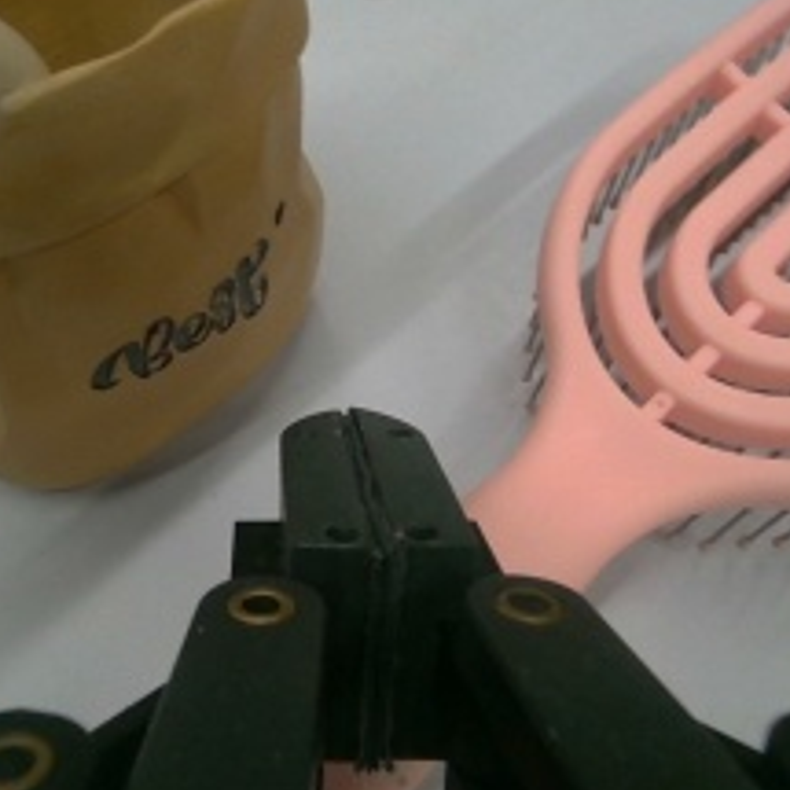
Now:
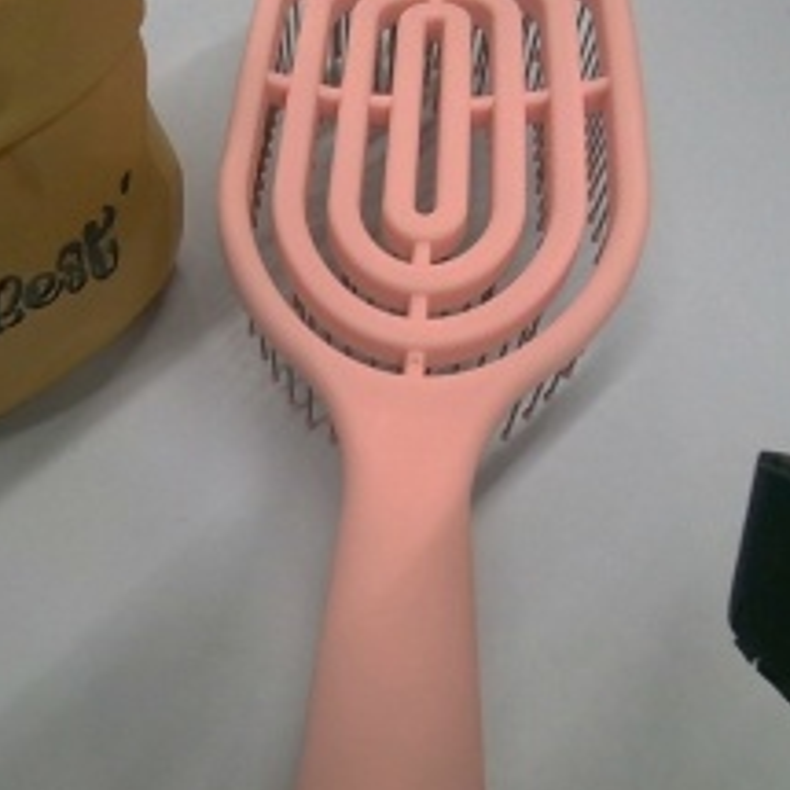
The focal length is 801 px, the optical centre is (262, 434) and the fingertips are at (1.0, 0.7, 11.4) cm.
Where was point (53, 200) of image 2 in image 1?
[211, 236]
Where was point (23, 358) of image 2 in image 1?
[166, 403]
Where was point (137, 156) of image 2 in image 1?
[292, 185]
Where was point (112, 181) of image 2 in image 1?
[267, 213]
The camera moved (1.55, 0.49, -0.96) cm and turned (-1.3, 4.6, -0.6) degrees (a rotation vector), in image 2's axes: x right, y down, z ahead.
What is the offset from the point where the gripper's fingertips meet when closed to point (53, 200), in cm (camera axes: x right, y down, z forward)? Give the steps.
In image 1: (211, 236)
Lens distortion: small
Without the rotation = (211, 236) rotated by (1.3, -4.6, 0.6) degrees = (148, 214)
Disparity in x = 148 - 53 = 95 px
Pixels from centre = 148 - 262 = -114 px
Depth = (focal length * move right - pixels from centre * move ahead) / disparity = (801 * 1.55 - (-114) * (-0.96)) / 95 = (1241.55 - 109.44) / 95 = 1132.11 / 95 = 11.9 cm
Right of the camera = (x - centre x) * depth / focal length = (53 - 262) * 11.9 / 801 = -3.1 cm
Down from the camera = (y - centre y) * depth / focal length = (200 - 434) * 11.9 / 801 = -3.5 cm
From the fingertips = (right, down, depth) - fingertips = (-3.1, -3.5, 11.9) - (1.0, 0.7, 11.4) = (-4.1, -4.2, 0.5) cm
Between the fingers? no
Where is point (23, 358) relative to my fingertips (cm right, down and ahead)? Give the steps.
In image 1: (166, 403)
Lens distortion: small
Without the rotation = (166, 403) rotated by (1.3, -4.6, 0.6) degrees = (100, 383)
Disparity in x = 100 - 23 = 77 px
Pixels from centre = 100 - 262 = -162 px
Depth = (focal length * move right - pixels from centre * move ahead) / disparity = (801 * 1.55 - (-162) * (-0.96)) / 77 = (1241.55 - 155.52) / 77 = 1086.03 / 77 = 14.1 cm
Right of the camera = (x - centre x) * depth / focal length = (23 - 262) * 14.1 / 801 = -4.2 cm
Down from the camera = (y - centre y) * depth / focal length = (358 - 434) * 14.1 / 801 = -1.3 cm
From the fingertips = (right, down, depth) - fingertips = (-4.2, -1.3, 14.1) - (1.0, 0.7, 11.4) = (-5.2, -2.0, 2.7) cm
Between the fingers? no
